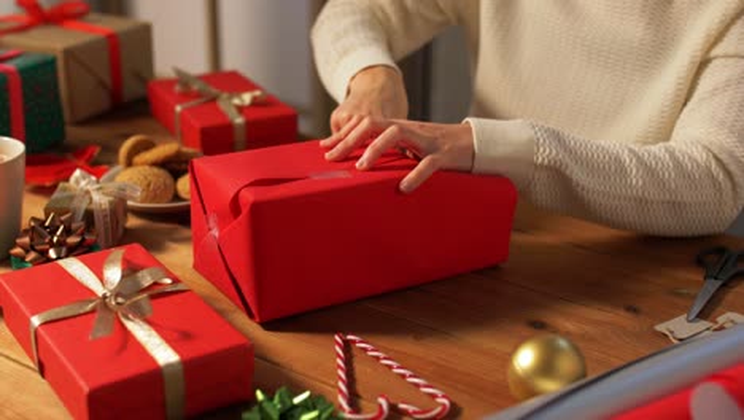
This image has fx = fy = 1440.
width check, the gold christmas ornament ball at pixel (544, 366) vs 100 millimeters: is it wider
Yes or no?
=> No.
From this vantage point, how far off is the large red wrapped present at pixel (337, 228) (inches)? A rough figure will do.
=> About 57 inches.
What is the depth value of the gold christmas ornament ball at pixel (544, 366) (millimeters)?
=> Somewhere near 1297 millimeters.
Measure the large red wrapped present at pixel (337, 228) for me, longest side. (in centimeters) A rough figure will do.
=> It measures roughly 32 centimeters.
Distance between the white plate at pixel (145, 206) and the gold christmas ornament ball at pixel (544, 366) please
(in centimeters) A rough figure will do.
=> Close to 57 centimeters.
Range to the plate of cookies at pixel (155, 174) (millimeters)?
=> The camera is 1684 millimeters from the plate of cookies at pixel (155, 174).
